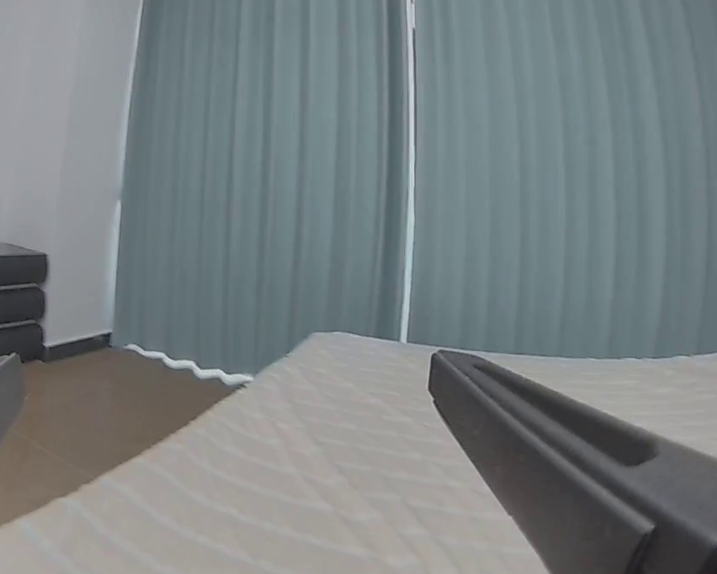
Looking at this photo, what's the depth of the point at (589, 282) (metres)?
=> Roughly 1.834 m.
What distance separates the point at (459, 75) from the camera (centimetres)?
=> 180.1 cm, roughly.
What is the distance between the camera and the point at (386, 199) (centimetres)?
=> 193.0 cm or so.
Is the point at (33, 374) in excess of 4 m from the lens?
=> nope
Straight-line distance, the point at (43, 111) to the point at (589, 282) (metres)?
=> Just about 2.632 m.
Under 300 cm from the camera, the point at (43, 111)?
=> yep
